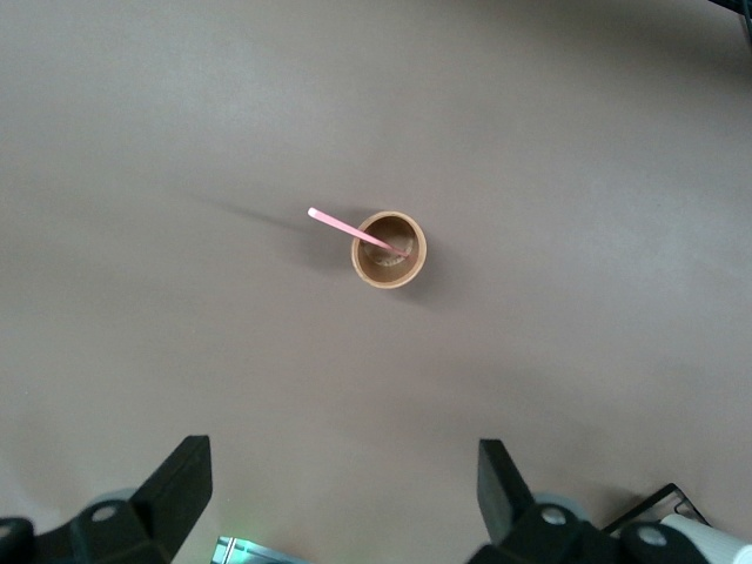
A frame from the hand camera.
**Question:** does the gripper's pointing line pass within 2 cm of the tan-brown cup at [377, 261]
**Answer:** no

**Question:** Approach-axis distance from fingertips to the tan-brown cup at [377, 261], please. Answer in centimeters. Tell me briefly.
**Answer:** 44.1 cm.

